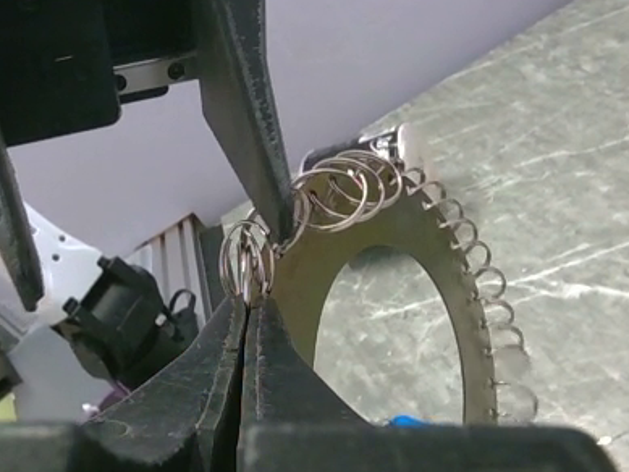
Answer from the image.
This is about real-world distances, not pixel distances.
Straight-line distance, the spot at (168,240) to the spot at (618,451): 23.9 in.
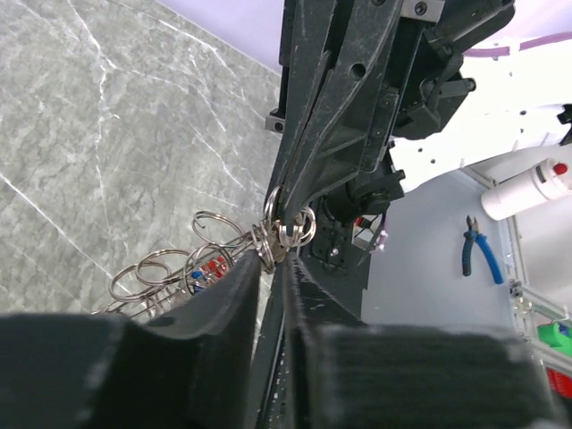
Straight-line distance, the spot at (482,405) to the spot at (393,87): 7.6 in.
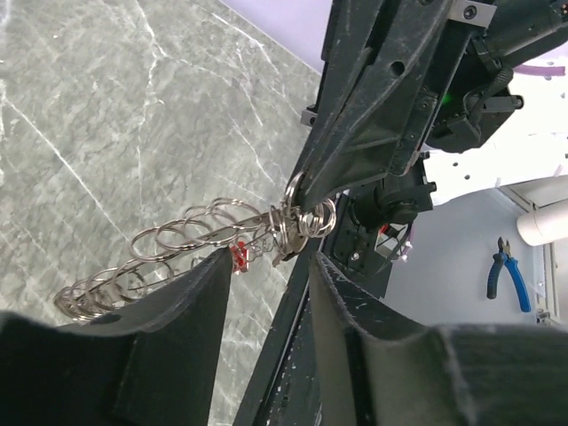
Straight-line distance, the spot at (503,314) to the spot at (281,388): 19.1 in.
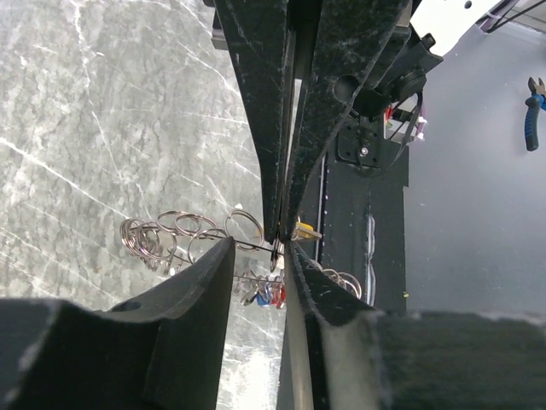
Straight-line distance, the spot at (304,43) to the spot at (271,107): 0.9 in.
